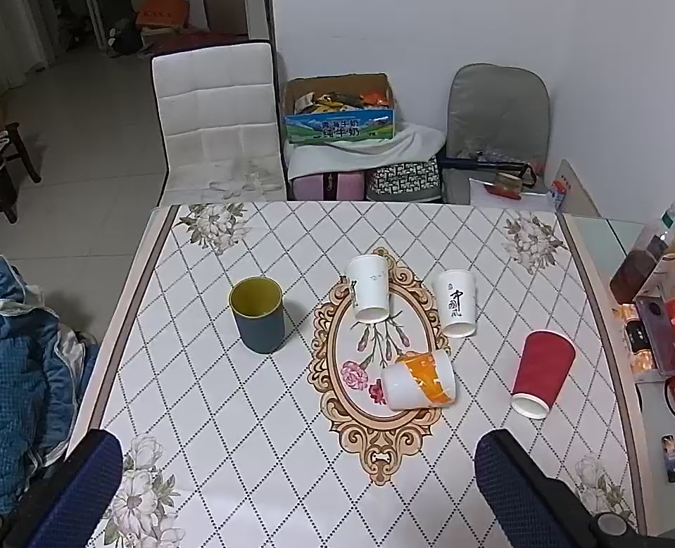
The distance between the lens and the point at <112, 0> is 128.6in.
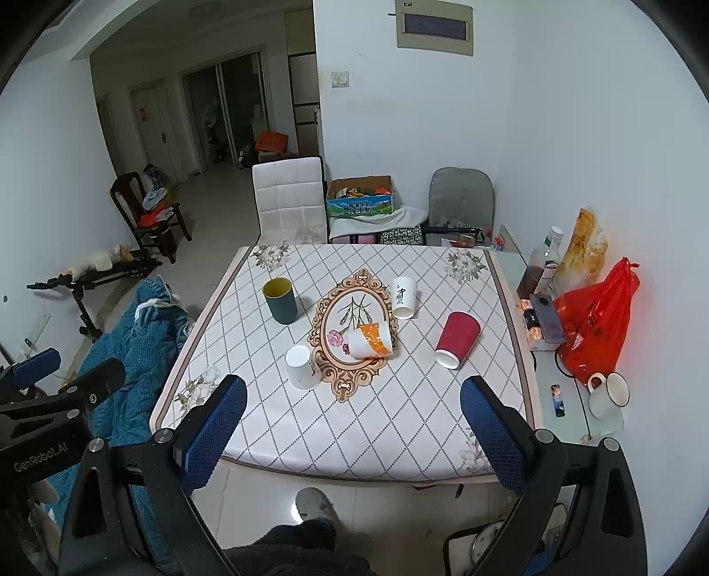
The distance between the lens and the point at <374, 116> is 42.0in.
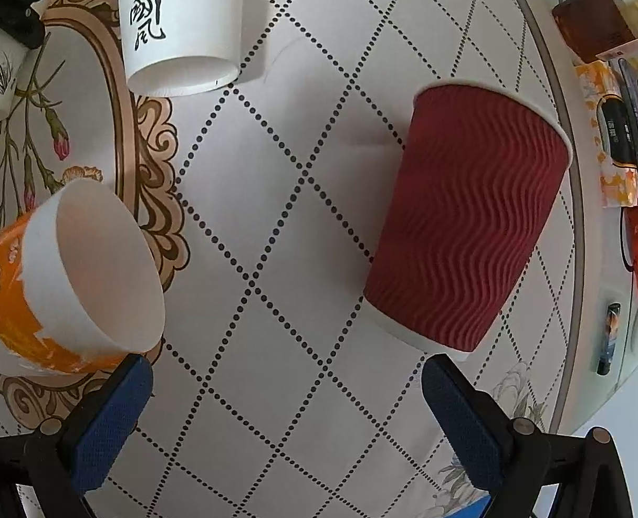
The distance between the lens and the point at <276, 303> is 6.7in.
